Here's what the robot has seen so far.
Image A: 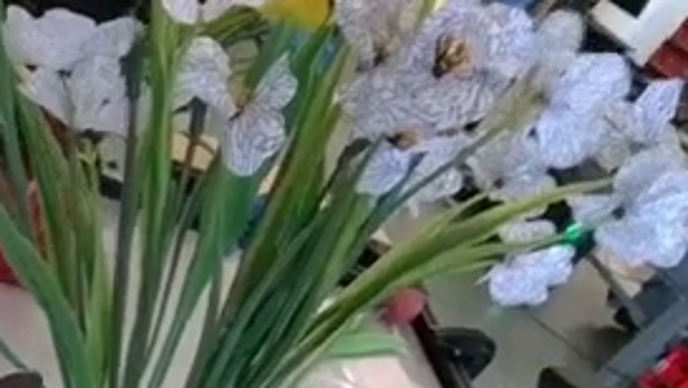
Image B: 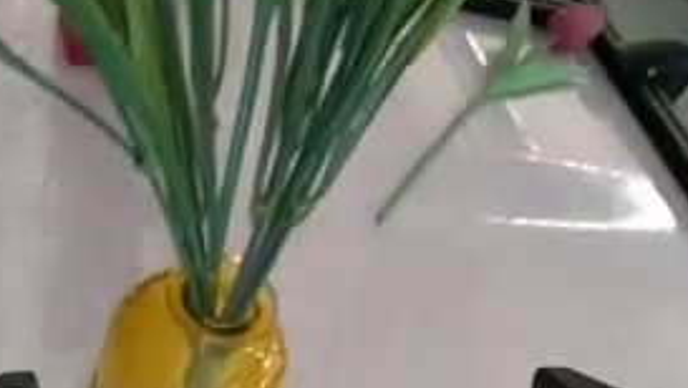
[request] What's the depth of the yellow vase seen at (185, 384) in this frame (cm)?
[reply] That's 24.5 centimeters.
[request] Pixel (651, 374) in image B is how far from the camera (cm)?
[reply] Roughly 45.8 centimeters.
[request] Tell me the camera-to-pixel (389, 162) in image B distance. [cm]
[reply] 50.3 centimeters, roughly.
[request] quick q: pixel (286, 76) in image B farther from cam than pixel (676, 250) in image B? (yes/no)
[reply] no
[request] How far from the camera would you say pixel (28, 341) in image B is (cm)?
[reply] Approximately 32.0 centimeters.
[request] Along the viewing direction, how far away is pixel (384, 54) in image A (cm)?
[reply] I'd say 21.2 centimeters.
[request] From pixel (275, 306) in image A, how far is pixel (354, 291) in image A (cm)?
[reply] Just about 2.4 centimeters.
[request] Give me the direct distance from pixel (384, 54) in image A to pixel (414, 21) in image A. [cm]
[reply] My estimate is 1.2 centimeters.
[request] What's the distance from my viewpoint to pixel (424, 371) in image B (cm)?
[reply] Pixel (424, 371) in image B sits about 39.7 centimeters away.
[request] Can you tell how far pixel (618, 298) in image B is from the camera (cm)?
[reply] Its depth is about 49.6 centimeters.
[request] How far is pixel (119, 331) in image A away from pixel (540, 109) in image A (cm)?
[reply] Estimated: 12.4 centimeters.
